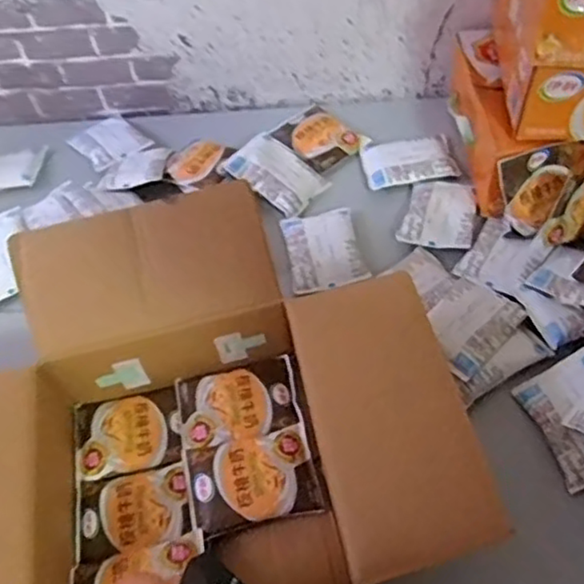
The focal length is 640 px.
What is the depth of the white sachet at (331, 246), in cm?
85.4
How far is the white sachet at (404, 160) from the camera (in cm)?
94.0
